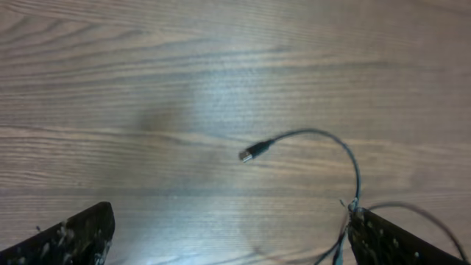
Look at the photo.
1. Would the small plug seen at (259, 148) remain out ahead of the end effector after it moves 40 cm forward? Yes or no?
No
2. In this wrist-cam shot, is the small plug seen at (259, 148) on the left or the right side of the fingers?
right
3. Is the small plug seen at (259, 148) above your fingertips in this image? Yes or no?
Yes
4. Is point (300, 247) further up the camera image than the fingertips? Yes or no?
No
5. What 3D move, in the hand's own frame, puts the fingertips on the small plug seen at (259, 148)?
Right: 3.1 cm, then down: 8.7 cm, then forward: 20.7 cm
